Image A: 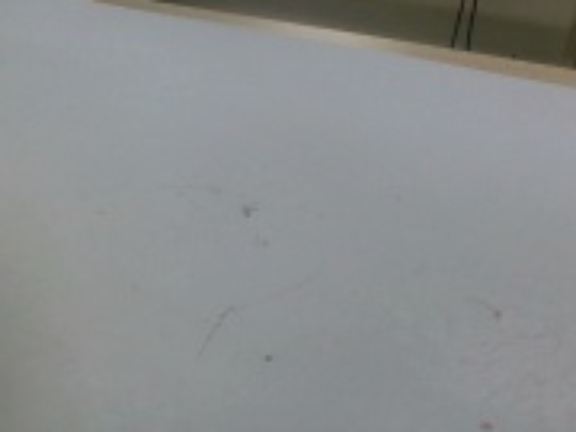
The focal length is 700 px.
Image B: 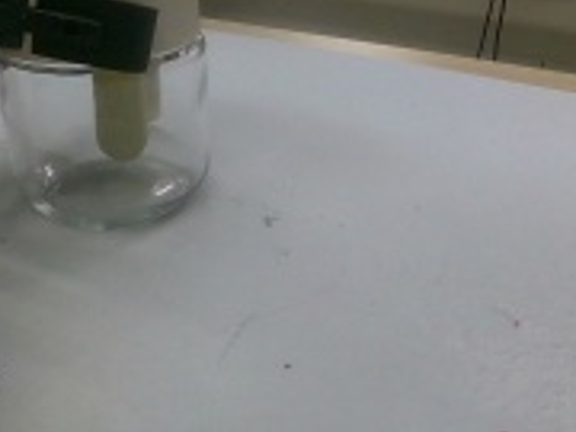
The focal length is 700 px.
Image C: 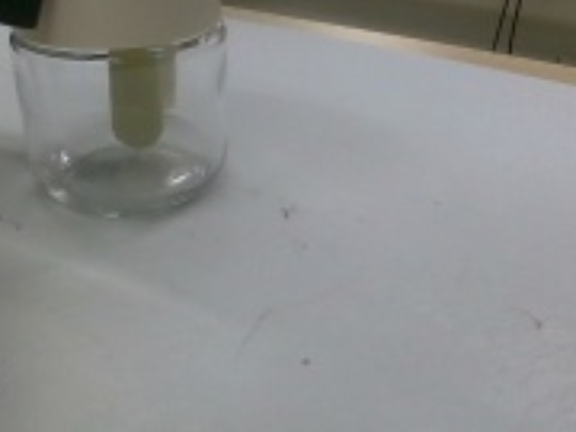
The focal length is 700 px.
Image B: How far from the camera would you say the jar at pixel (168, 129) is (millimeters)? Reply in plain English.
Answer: Somewhere near 270 mm.
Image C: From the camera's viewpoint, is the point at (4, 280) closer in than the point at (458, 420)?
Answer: Nope
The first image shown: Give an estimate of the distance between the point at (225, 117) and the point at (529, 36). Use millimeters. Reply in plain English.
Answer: About 1268 mm apart.
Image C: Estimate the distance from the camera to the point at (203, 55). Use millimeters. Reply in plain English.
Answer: Close to 260 mm.
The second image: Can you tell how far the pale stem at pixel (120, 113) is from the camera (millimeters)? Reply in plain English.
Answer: The pale stem at pixel (120, 113) sits about 254 mm away.
